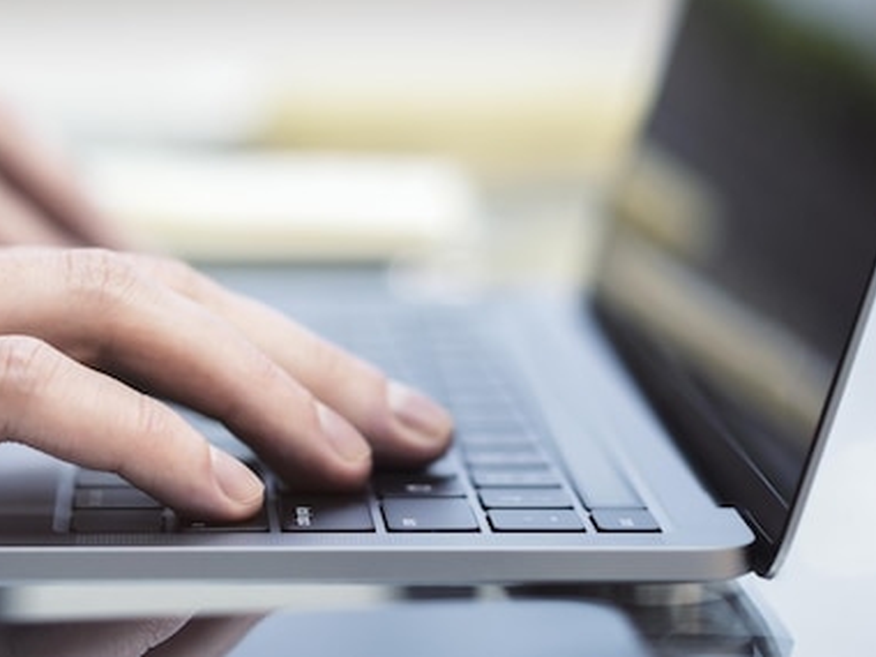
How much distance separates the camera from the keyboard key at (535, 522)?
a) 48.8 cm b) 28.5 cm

a

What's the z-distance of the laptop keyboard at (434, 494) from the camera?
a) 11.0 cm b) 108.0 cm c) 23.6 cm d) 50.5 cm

d

